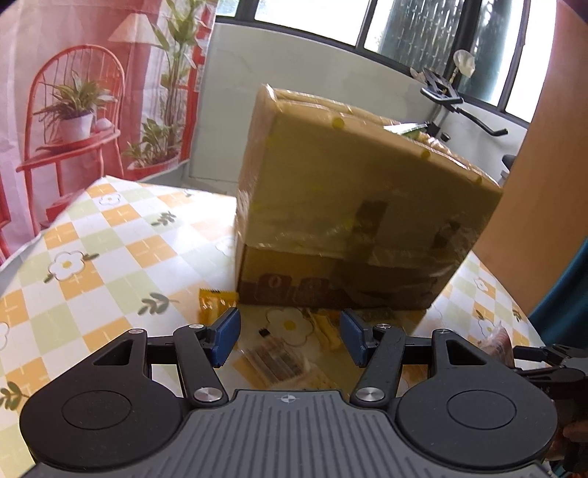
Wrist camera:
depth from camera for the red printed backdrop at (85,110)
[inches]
Estimated at 24.9 inches.
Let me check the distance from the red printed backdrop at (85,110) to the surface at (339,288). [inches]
Estimated: 37.5 inches.
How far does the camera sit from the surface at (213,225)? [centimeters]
Approximately 41.9 centimeters.
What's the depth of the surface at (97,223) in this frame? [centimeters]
I'd estimate 34.6 centimeters.
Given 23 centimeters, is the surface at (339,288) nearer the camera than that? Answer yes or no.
no
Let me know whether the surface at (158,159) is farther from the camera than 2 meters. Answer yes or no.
no
